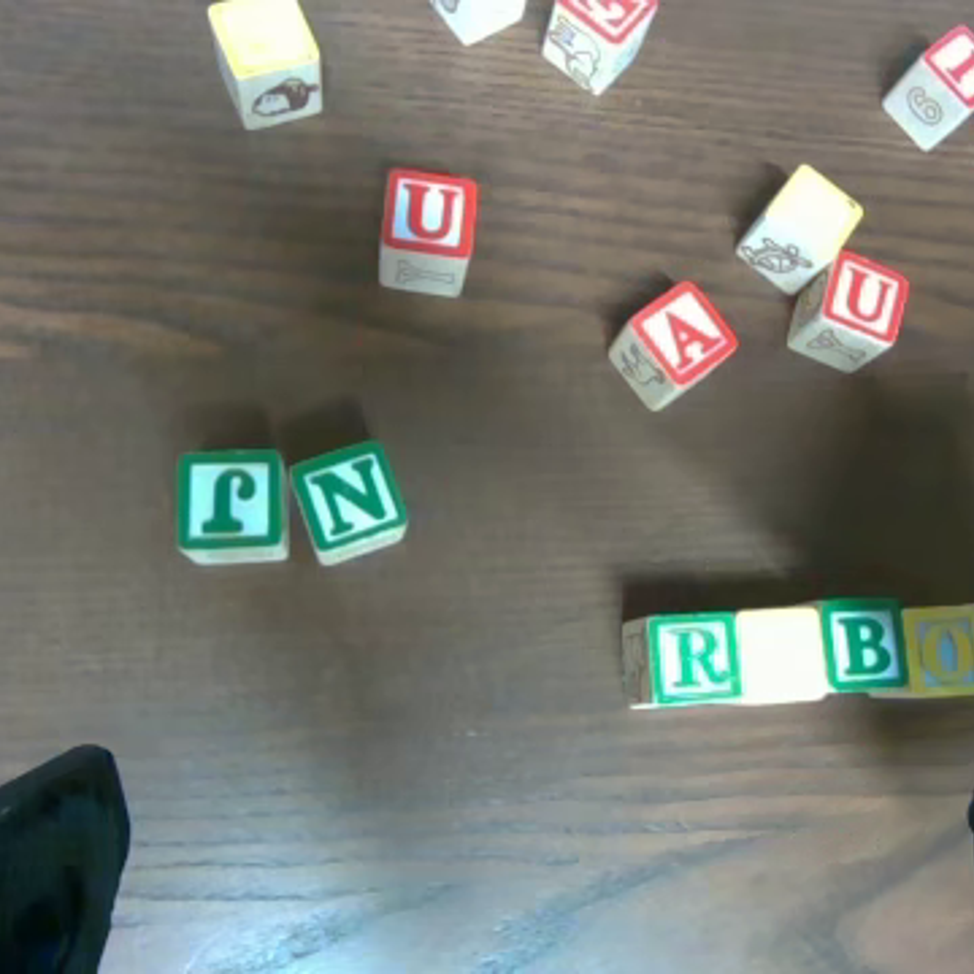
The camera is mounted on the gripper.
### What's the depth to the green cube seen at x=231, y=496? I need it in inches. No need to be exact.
I'd say 10 in.

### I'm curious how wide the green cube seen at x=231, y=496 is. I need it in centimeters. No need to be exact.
Around 3 cm, I'd say.

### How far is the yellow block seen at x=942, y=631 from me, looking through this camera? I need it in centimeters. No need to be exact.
About 30 cm from the camera.

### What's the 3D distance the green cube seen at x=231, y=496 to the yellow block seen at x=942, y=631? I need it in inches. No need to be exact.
I'd say 9 in.

